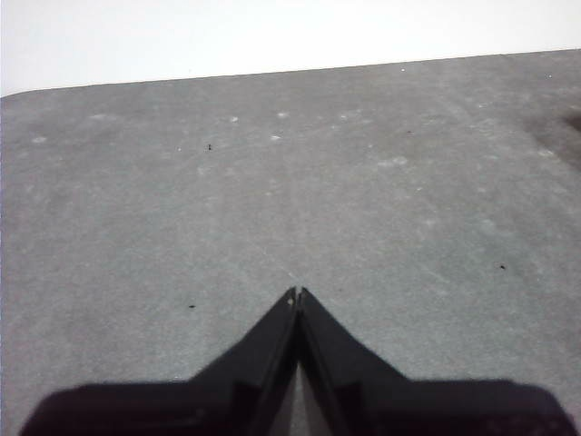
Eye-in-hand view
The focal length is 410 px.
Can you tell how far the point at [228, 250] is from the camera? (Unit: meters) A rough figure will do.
Somewhere near 0.32 m.
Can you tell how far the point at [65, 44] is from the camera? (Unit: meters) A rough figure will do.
Somewhere near 0.65 m.
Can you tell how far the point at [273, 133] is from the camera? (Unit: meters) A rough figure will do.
Somewhere near 0.50 m.
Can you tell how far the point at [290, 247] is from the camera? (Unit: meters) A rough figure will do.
Somewhere near 0.32 m.
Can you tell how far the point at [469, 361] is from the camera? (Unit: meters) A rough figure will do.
Somewhere near 0.23 m.
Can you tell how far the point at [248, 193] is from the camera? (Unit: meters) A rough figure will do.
Somewhere near 0.39 m.
